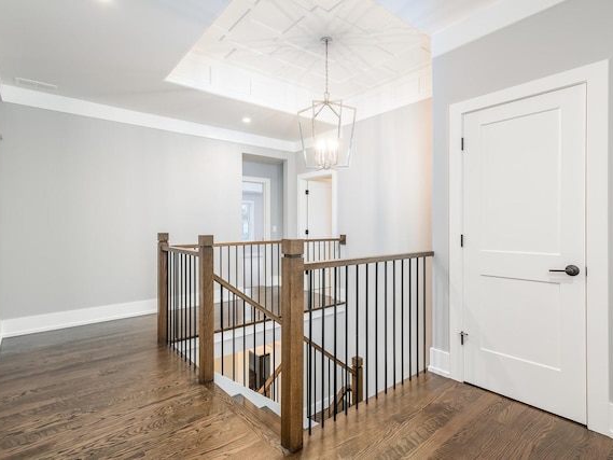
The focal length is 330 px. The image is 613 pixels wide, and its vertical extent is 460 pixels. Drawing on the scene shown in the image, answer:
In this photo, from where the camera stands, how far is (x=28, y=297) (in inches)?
141

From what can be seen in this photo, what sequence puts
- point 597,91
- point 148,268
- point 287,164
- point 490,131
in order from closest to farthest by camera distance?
1. point 597,91
2. point 490,131
3. point 148,268
4. point 287,164

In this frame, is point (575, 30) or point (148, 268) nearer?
point (575, 30)

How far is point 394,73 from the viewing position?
4.10 m

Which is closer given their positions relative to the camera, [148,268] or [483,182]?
[483,182]

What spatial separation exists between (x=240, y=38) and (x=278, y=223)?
3.70 meters

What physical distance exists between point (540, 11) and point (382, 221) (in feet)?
8.87

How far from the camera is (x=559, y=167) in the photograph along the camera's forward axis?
7.10 feet

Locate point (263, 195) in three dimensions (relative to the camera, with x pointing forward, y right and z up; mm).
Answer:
(6615, -864, 688)

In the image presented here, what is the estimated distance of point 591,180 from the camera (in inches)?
79.7

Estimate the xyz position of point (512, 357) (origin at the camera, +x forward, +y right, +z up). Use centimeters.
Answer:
(237, 144, -89)

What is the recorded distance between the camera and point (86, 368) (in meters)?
2.71

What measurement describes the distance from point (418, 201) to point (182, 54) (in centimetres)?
299

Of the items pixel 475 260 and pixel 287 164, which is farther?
pixel 287 164

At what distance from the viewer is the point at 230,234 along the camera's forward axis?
518 cm

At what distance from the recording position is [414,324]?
154 inches

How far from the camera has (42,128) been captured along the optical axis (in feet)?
12.1

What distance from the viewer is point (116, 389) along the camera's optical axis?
7.80ft

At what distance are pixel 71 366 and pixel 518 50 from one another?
4.19 m

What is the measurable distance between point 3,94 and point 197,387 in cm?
366

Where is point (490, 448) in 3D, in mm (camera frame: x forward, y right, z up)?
(1825, 991, -1178)

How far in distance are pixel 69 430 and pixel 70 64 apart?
3081 millimetres

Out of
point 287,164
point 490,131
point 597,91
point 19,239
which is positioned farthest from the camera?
point 287,164
